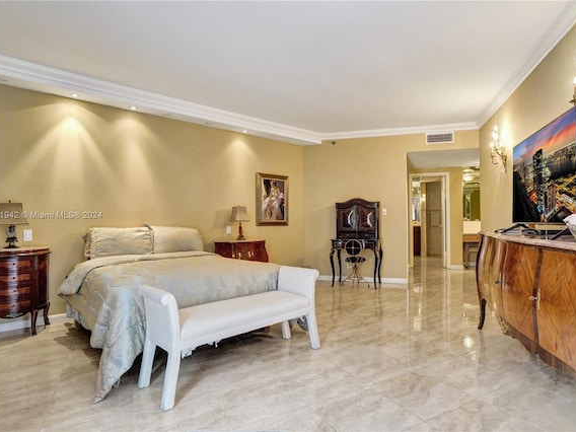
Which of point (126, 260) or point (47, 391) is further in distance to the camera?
point (126, 260)

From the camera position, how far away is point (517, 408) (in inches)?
78.1

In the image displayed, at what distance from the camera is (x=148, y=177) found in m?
4.67

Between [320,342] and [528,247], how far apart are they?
185cm

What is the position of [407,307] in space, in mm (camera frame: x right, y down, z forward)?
(1519, 1168, 4366)

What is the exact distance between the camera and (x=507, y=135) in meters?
4.15

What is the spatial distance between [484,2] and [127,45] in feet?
9.79

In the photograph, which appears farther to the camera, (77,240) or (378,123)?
(378,123)

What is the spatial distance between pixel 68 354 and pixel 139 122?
9.53 feet

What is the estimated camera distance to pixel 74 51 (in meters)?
3.31

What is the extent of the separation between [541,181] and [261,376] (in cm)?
279

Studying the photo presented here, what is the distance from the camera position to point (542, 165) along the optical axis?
113 inches

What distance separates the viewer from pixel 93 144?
4.22 meters

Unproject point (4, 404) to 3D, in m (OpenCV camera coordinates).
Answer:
(-1.73, 1.15, 2.16)

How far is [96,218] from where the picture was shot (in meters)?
4.22

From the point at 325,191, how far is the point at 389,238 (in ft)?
4.89

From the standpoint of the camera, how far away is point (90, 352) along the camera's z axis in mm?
2986

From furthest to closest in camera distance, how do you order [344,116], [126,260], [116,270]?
[344,116] > [126,260] > [116,270]

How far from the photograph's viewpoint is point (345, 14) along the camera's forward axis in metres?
2.69

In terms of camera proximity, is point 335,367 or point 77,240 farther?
point 77,240

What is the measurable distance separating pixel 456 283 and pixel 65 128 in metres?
6.26

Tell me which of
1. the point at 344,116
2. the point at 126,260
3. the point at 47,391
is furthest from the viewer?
the point at 344,116

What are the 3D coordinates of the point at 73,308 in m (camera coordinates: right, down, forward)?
(-2.08, 0.90, 3.43)
